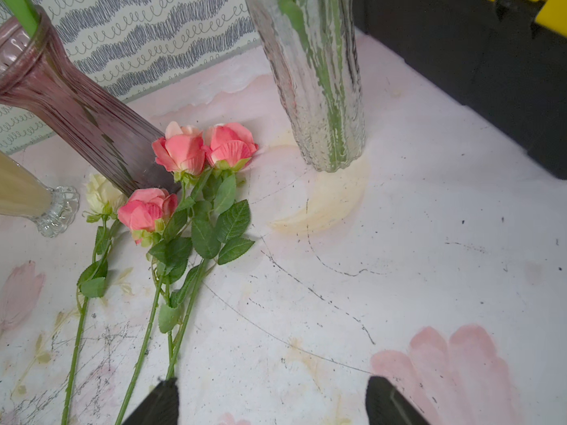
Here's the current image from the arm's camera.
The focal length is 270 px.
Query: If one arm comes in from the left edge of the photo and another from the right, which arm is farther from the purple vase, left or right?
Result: Right.
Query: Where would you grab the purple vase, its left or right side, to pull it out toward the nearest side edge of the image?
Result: Left.
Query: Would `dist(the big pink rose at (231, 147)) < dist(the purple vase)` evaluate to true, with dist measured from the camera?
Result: No.
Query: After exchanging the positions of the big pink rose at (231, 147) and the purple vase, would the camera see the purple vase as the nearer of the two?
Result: No.
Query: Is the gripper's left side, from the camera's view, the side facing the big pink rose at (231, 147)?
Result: Yes.
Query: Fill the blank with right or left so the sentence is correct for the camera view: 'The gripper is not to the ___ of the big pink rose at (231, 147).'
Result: Left.
